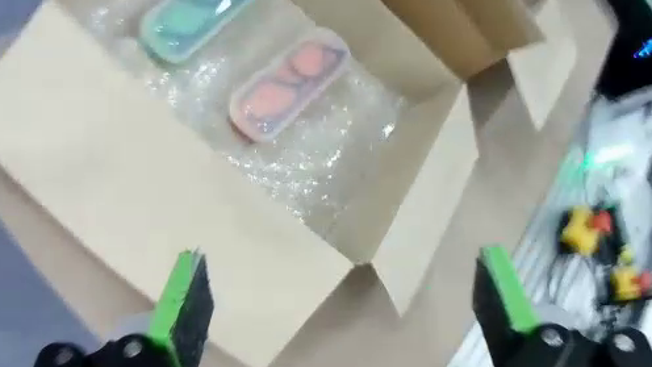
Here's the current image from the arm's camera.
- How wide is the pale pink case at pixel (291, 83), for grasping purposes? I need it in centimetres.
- About 6.4 cm, judging by the image.
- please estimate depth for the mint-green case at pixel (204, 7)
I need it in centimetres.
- I'd estimate 48.1 cm.
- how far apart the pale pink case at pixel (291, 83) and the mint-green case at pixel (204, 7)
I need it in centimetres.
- Best guess: 12.9 cm.
